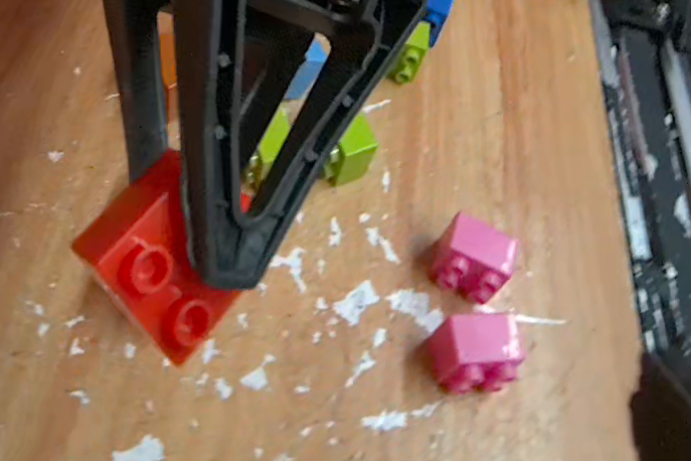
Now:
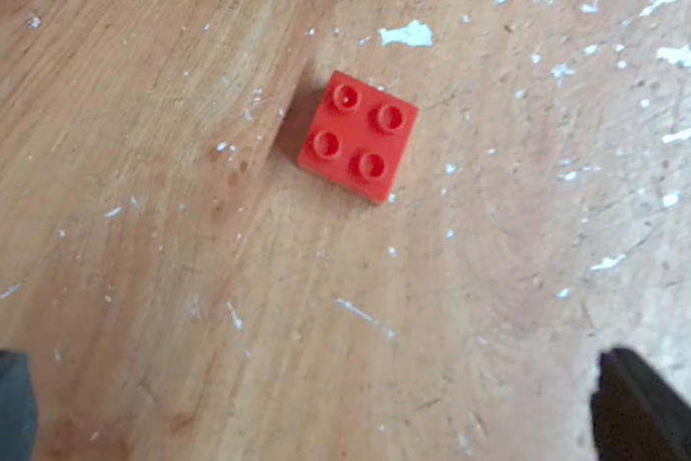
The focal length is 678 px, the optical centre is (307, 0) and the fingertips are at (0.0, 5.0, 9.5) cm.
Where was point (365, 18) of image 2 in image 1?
[99, 443]
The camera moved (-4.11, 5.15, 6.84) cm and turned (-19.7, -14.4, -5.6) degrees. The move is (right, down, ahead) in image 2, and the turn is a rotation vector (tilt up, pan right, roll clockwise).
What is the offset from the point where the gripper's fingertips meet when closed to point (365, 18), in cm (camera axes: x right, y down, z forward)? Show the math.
Same point in image 1: (99, 443)
Lens distortion: small, but non-square pixels can throw off triangulation
Depth by eye ≈ 25.8 cm
Right of the camera = (x - centre x) * depth / focal length = (365 - 307) * 25.8 / 678 = 2.2 cm
Down from the camera = (y - centre y) * depth / focal length = (18 - 0) * 25.8 / 678 = 0.7 cm
Offset = (right, down, depth) - fingertips = (2.2, 0.7, 25.8) - (0.0, 5.0, 9.5) = (2.2, -4.3, 16.3) cm
Between the fingers? no
